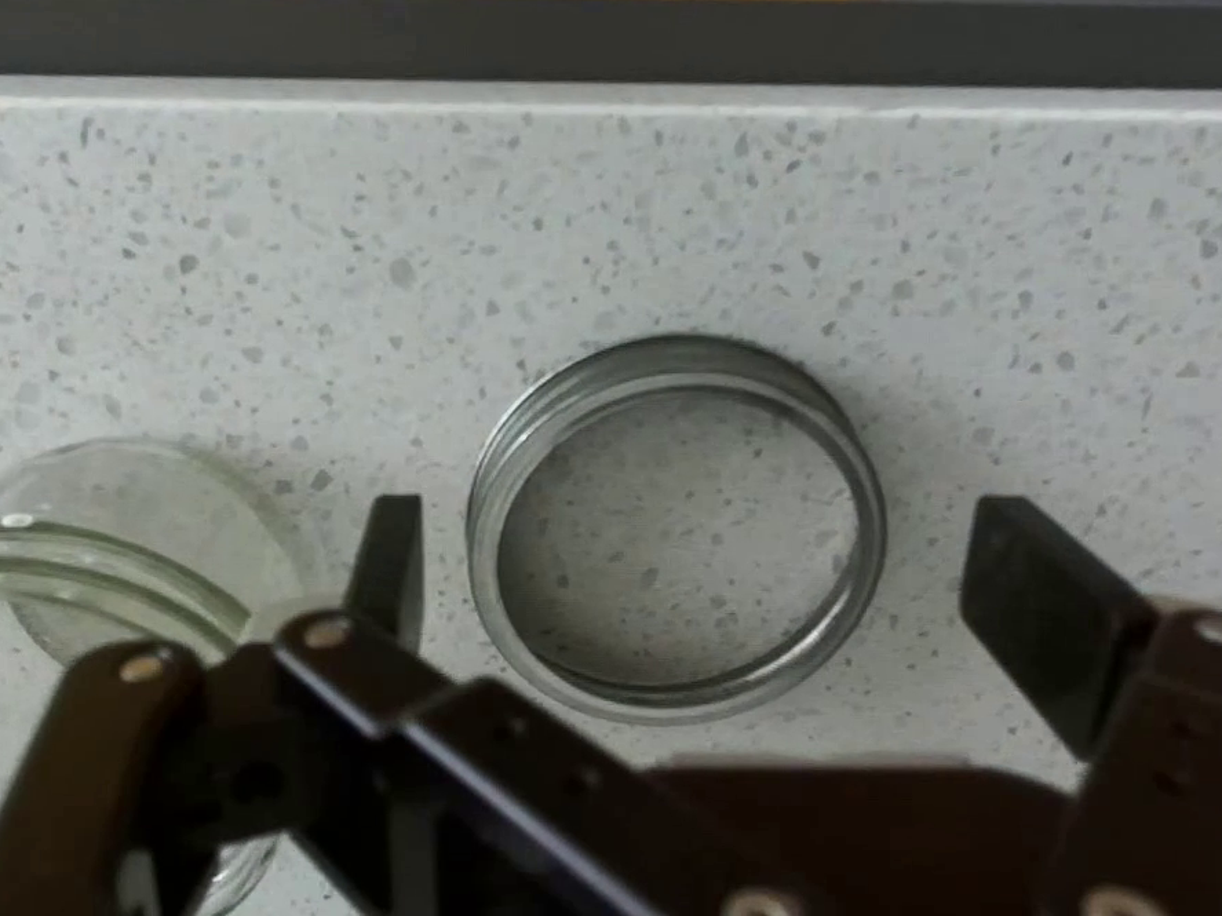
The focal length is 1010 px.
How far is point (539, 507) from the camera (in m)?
0.221
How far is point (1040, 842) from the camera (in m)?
0.083
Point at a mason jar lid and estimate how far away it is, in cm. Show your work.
Position in the image: (674, 493)
Opposite edges: (467, 528), (885, 528)
Apparent size = 885 - 467 = 418 px
Real size: about 8.6 cm
Depth = focal length * real size / apparent size = 1010 * 8.6 / 418 = 20.8 cm
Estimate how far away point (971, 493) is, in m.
0.222
